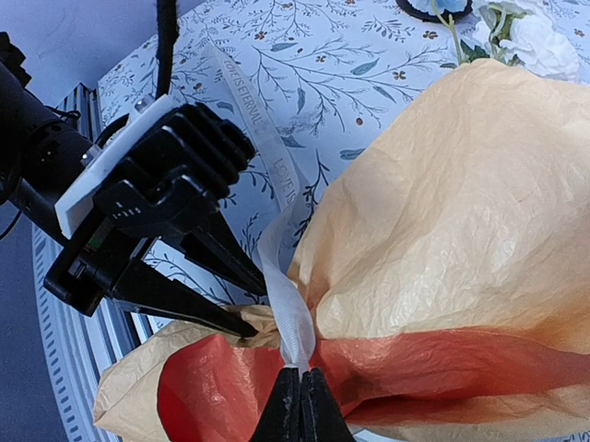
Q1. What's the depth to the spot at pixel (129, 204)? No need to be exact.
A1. Approximately 7 centimetres.

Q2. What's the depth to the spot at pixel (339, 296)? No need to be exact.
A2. Approximately 11 centimetres.

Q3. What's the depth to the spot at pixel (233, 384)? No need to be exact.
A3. Approximately 11 centimetres.

